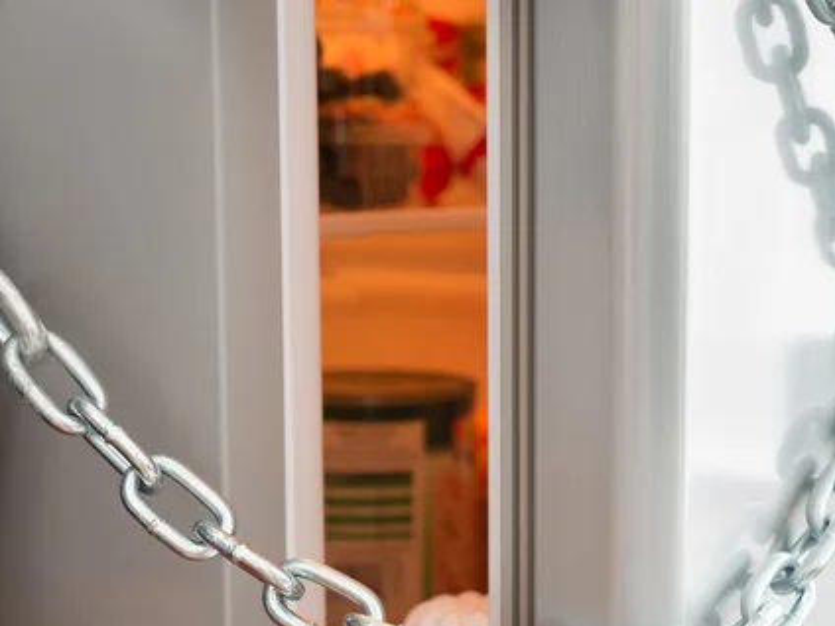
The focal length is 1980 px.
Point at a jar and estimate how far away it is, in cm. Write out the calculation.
Location: (400, 487)
Opposite edges: (390, 373), (404, 615)
Size in pixels = √((404 − 390)² + (615 − 373)²) = 242 px
Physical size ≈ 10.3 cm
Distance from the camera = focal length × physical size / size in pixels = 1980 × 10.3 / 242 = 84.3 cm
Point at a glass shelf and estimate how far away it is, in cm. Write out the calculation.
Location: (402, 221)
Opposite edges: (320, 225), (487, 217)
Size in pixels = √((487 − 320)² + (225 − 217)²) = 167 px
Physical size ≈ 7.1 cm
Distance from the camera = focal length × physical size / size in pixels = 1980 × 7.1 / 167 = 84.2 cm
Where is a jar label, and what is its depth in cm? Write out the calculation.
Location: (377, 510)
Opposite edges: (371, 422), (388, 619)
Size in pixels = √((388 − 371)² + (619 − 422)²) = 198 px
Physical size ≈ 8.3 cm
Distance from the camera = focal length × physical size / size in pixels = 1980 × 8.3 / 198 = 83.0 cm
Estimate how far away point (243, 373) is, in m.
0.62
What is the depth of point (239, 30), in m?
0.61
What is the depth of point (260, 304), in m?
0.62
